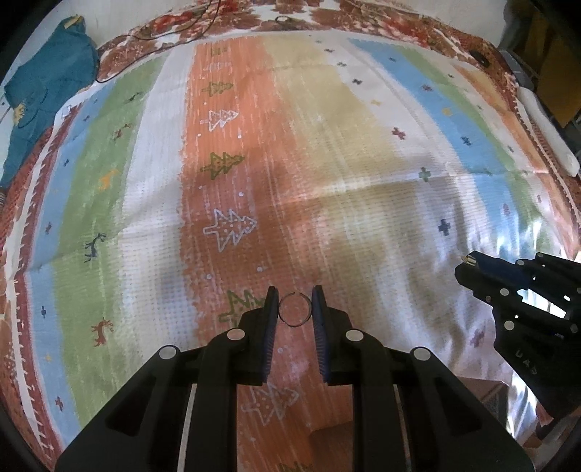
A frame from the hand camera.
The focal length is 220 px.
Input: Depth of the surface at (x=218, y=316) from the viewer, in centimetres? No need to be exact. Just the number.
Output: 15
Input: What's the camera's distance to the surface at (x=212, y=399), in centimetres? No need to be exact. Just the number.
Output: 4
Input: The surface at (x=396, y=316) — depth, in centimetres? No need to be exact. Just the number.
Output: 15
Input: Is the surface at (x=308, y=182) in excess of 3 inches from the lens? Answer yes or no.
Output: yes
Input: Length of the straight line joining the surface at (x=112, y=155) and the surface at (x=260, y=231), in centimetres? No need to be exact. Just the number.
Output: 22
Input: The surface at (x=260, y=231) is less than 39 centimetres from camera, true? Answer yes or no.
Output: yes
